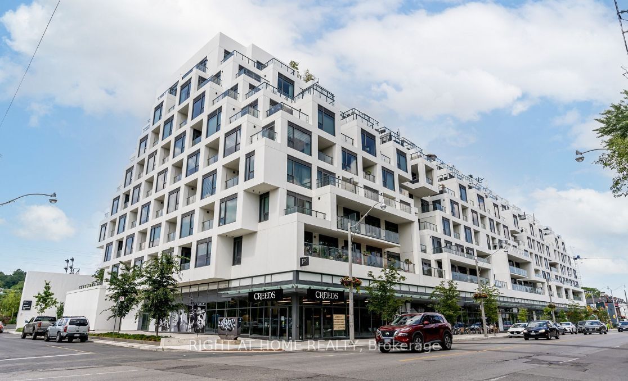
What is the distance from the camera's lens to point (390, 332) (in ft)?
60.6

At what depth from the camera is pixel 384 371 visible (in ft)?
38.3

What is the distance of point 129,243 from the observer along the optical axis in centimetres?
4888

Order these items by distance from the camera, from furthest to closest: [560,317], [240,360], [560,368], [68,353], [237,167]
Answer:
[560,317] > [237,167] > [68,353] > [240,360] > [560,368]

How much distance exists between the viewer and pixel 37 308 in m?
62.5

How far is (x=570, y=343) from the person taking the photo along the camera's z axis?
2617cm

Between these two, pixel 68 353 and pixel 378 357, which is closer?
pixel 378 357

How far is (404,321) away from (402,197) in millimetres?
26434

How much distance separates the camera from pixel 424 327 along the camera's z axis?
18.8 metres

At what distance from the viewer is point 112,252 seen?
173 ft

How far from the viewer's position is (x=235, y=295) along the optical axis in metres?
32.0

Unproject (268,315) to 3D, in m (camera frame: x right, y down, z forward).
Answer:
(-3.52, 9.62, 30.33)

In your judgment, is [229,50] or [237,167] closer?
[237,167]

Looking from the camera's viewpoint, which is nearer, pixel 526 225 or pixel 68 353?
pixel 68 353

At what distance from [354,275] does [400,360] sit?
702 inches

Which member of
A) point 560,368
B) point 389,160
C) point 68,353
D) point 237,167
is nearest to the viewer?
point 560,368

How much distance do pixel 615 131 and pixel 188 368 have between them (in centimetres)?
1823

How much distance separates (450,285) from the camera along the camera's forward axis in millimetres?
38938

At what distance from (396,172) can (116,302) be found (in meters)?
30.9

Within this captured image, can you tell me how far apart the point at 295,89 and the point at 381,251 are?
21035 millimetres

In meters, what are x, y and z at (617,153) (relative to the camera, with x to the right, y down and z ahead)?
(11.16, -1.38, 14.51)

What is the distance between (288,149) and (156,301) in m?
15.8

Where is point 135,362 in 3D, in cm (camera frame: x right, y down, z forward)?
(-663, 642, 1470)
